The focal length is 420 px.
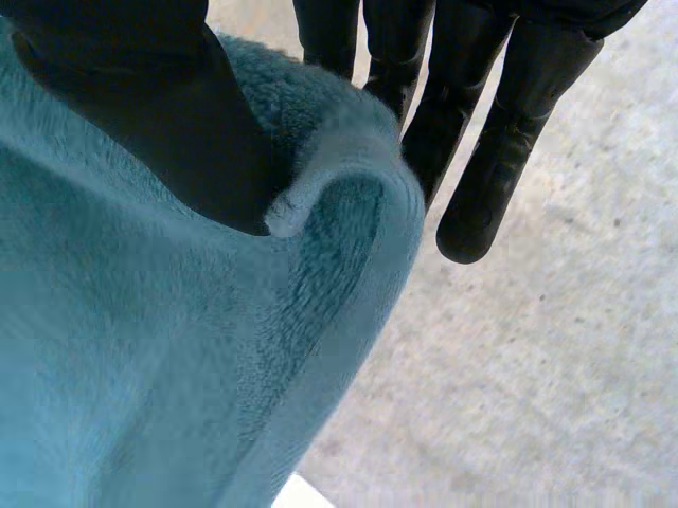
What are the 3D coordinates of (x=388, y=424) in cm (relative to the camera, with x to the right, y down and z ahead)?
(8.2, 26.9, 64.1)

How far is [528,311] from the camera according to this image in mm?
611

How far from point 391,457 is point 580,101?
61.4 centimetres

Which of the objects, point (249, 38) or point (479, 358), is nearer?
point (479, 358)

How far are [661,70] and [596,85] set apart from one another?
0.278 ft

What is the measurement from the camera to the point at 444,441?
0.62 meters

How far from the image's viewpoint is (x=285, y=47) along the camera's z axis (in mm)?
759

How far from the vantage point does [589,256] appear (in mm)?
599

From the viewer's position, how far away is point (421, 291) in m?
0.65

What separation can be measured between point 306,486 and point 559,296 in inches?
18.96

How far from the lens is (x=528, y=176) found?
2.075 feet

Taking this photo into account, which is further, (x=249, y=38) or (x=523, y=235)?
(x=249, y=38)

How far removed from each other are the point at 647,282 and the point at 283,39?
0.71 metres

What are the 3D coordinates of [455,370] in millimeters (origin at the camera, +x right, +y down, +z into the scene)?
(180, 181, 626)

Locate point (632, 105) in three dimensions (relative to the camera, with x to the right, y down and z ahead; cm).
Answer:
(43.8, -21.4, 60.7)

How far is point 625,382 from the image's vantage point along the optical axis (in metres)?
0.57

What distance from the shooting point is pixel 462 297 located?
63.7cm

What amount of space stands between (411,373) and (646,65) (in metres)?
0.57

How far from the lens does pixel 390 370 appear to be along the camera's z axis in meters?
0.65

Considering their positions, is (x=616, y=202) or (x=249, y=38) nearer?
(x=616, y=202)

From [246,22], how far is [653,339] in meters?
0.85
